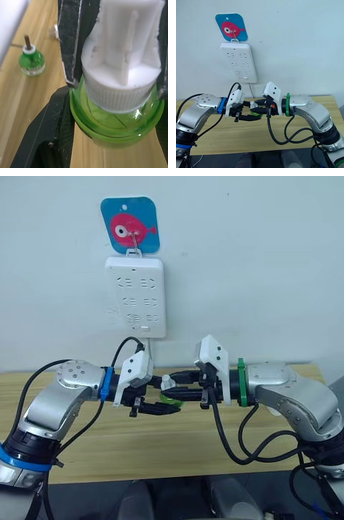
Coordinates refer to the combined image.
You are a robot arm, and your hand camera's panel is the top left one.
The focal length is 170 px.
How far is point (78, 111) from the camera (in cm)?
6.9
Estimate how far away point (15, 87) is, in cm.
28.9
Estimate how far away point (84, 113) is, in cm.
6.8
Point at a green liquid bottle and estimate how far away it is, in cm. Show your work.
Position in the image: (116, 120)
Edge pixels: (81, 59), (160, 60)
Span in the image = √((160 − 81)² + (60 − 59)²) = 79 px
Physical span ≈ 2.8 cm
Distance from the camera = focal length × physical span ÷ span in the image = 170 × 2.8 ÷ 79 = 6.0 cm
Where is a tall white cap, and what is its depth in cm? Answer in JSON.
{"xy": [126, 58], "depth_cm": 5.3}
